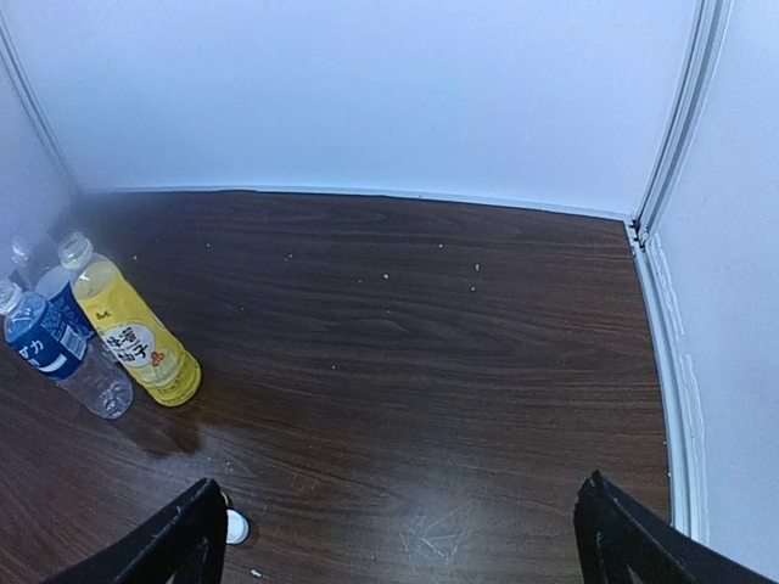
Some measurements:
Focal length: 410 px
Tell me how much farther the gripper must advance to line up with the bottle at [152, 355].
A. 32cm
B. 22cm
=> B.
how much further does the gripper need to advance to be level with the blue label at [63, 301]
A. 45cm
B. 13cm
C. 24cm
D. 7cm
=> C.
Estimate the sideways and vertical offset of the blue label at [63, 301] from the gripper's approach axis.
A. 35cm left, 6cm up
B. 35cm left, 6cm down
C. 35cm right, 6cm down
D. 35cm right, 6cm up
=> B.
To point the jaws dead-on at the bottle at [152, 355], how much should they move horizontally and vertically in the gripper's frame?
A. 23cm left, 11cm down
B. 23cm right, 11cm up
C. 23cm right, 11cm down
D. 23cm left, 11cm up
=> A.
